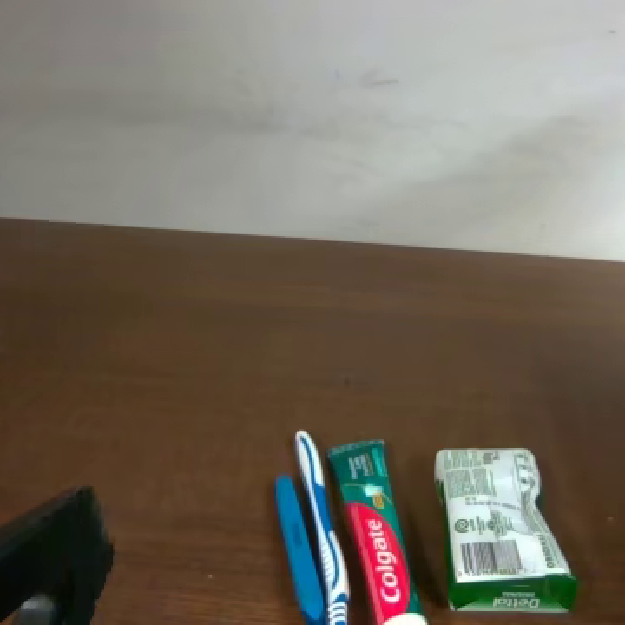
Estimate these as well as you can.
In the wrist camera frame, the gripper points at the toothbrush at (334, 566) by going down.
The toothpaste tube at (356, 459) is positioned to the gripper's left.
The side offset from the fingertips to the toothbrush at (334, 566) works out to 0.9 inches left.
In the pointing direction, the distance still to close between the jaws and the toothpaste tube at (356, 459) is 7.4 inches.
